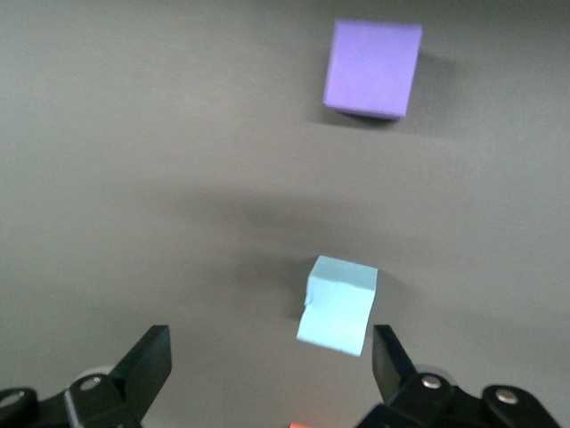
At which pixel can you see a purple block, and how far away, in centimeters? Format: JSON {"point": [372, 70], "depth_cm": 25.3}
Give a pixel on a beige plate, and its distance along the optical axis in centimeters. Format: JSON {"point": null, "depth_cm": null}
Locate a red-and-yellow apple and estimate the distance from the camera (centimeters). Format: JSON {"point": null, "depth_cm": null}
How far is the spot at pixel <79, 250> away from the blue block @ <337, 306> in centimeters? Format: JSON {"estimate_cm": 33.5}
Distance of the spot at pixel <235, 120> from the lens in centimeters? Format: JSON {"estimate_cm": 34.7}
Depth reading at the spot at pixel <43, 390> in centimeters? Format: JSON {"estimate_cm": 50.1}
